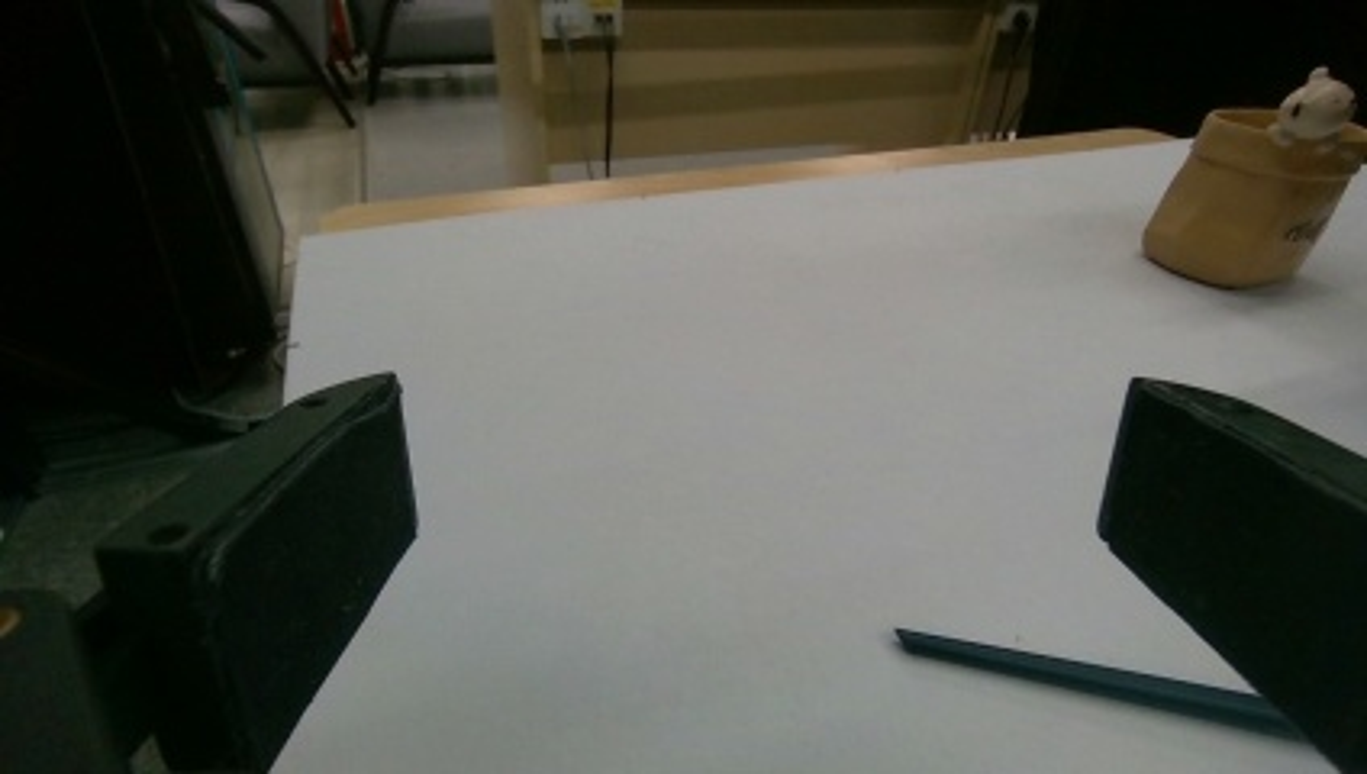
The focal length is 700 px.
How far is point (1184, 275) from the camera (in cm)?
38.0
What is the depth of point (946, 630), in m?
0.187
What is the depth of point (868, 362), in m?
0.297
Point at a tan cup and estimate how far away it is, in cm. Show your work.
Location: (1249, 201)
Edges: (1195, 140), (1331, 221)
Size in the image = √((1331 − 1195)² + (221 − 140)²) = 158 px
True size ≈ 7.9 cm
Distance from the camera = focal length × true size ÷ size in the image = 700 × 7.9 ÷ 158 = 35.0 cm
